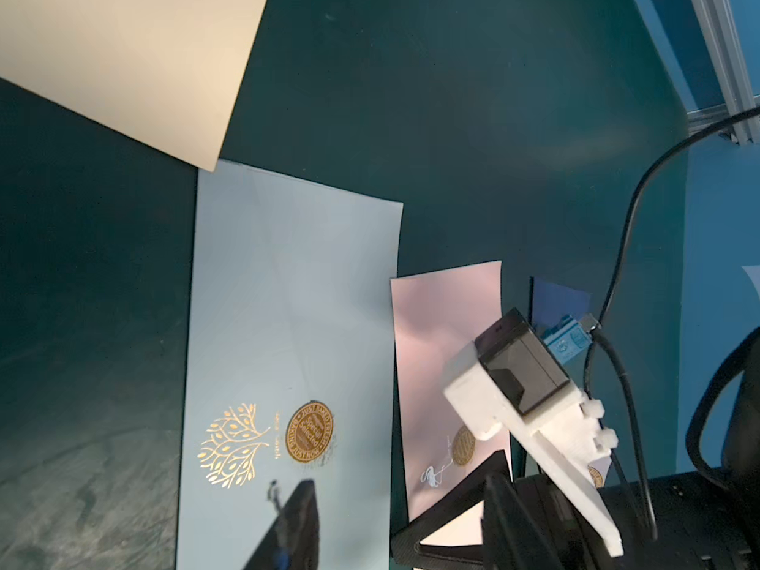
- Do I correct left or right to get aligned with the gold seal at (308, 429)?
= left
- What distance along the pointing axis separates the jaws from the gold seal at (308, 429), in inches? Round it. Just the number.
= 3
